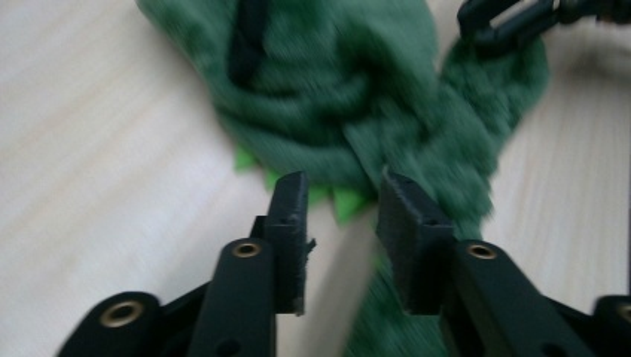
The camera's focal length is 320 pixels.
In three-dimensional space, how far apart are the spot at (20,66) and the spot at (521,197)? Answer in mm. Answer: Approximately 301 mm.
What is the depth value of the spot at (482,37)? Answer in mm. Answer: 187 mm or so.
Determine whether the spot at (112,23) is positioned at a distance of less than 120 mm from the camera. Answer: no
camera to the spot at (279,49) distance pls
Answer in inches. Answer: Roughly 6.3 in.
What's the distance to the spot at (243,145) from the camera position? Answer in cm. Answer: The depth is 17.6 cm.
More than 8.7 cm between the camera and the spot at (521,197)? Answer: yes
